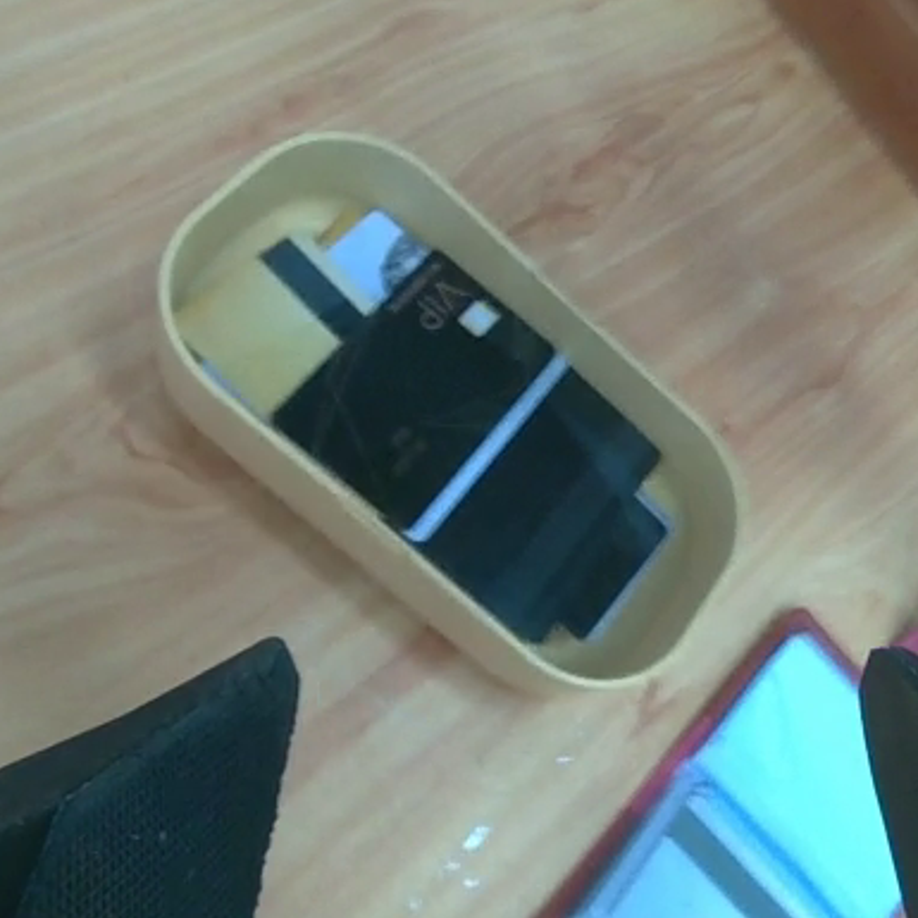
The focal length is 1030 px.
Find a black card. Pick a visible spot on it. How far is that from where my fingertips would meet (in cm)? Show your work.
Where the fingertips would meet: pixel (578, 652), depth ≈ 14.9 cm
Black card: pixel (399, 411), depth ≈ 32.0 cm
Forward = object depth - fingertip depth = 32.0 - 14.9 = 17.1 cm
Right of the fingertips ≈ -5.6 cm
Down from the fingertips ≈ -5.3 cm
Total distance = √(forward² + right² + down²) = √(17.1² + (-5.6)² + (-5.3)²) = 18.8 cm
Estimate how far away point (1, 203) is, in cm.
30.4
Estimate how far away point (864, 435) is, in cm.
42.7
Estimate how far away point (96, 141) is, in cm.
32.0
